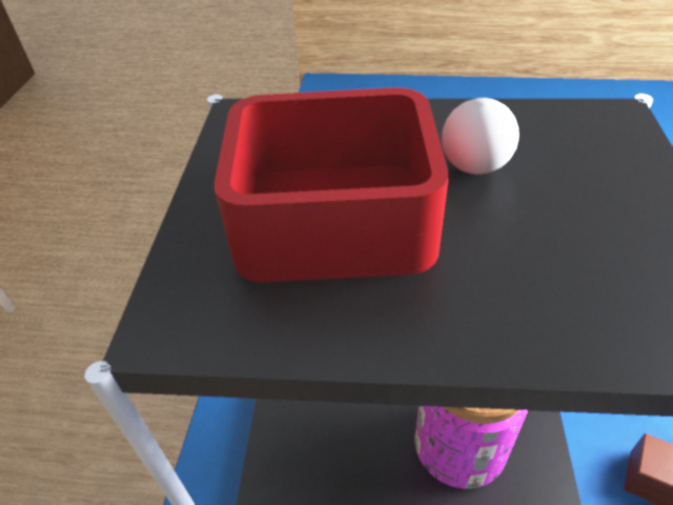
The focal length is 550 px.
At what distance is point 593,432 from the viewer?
542mm

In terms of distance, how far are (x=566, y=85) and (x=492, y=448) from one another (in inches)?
30.83

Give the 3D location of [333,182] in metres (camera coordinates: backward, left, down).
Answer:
(-0.326, 0.002, -0.041)

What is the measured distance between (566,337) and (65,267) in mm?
2053

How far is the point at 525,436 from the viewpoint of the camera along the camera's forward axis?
1.722ft

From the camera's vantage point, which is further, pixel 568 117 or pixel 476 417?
pixel 476 417

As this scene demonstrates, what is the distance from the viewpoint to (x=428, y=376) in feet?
0.774

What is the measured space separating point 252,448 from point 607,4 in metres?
0.890

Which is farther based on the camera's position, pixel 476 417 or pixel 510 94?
pixel 510 94

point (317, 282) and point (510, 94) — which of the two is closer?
point (317, 282)

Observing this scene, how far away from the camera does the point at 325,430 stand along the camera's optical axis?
53.7cm

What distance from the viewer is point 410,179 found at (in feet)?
1.065

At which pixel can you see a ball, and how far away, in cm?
(480, 136), 30.0 cm

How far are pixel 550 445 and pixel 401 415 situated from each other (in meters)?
0.141

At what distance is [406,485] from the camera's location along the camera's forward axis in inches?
19.58

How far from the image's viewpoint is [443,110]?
38.0 centimetres

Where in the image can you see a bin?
(331, 159)

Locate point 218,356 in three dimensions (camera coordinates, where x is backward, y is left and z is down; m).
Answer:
(-0.248, 0.053, 0.046)

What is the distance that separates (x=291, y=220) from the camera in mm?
248
